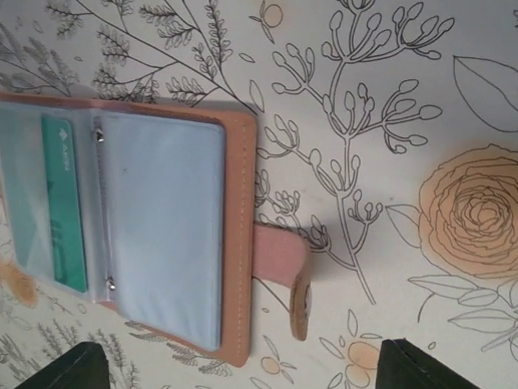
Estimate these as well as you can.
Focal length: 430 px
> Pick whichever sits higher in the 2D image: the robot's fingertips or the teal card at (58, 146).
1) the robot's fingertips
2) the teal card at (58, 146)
2) the teal card at (58, 146)
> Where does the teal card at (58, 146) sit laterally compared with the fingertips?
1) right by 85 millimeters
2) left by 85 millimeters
2) left by 85 millimeters
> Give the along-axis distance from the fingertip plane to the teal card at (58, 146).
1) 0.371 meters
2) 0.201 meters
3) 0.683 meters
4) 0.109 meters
4) 0.109 meters
